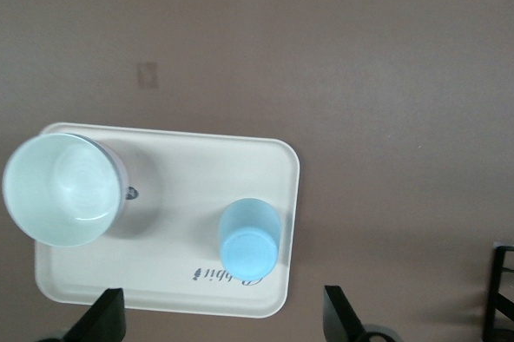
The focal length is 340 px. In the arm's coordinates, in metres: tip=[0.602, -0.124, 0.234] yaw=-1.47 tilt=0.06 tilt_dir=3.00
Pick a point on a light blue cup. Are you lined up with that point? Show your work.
Light blue cup: pixel (248, 223)
Where the gripper would land: (240, 190)
Offset right in the image ≈ 0.009 m
Offset up in the image ≈ -0.019 m
Image right, in the arm's axes = (cos(yaw), sin(yaw)) = (cos(-1.47), sin(-1.47)) = (0.101, -0.995)
Image up, in the arm's axes = (-sin(yaw), cos(yaw)) = (0.995, 0.101)
Move = offset right · image right + offset up · image up = 0.009 · (0.101, -0.995) + (-0.019) · (0.995, 0.101) = (-0.018, -0.011) m
New position = tip + move = (0.602, -0.124) + (-0.018, -0.011) = (0.584, -0.135) m
Length of the move = √((-0.018)² + (-0.011)²) = 0.021 m
Lined up (within 0.02 m)? 0.021 ≥ 0.02, so no
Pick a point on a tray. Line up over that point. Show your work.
Tray: pixel (158, 253)
Where the gripper would land: (240, 190)
Offset right in the image ≈ -0.102 m
Offset up in the image ≈ -0.077 m
Image right, in the arm's axes = (cos(yaw), sin(yaw)) = (cos(-1.47), sin(-1.47)) = (0.101, -0.995)
Image up, in the arm's axes = (-sin(yaw), cos(yaw)) = (0.995, 0.101)
Move = offset right · image right + offset up · image up = -0.102 · (0.101, -0.995) + (-0.077) · (0.995, 0.101) = (-0.087, 0.094) m
New position = tip + move = (0.602, -0.124) + (-0.087, 0.094) = (0.515, -0.030) m
Length of the move = √((-0.087)² + 0.094²) = 0.128 m
Lined up already (within 0.02 m)? 0.128 ≥ 0.02, so no
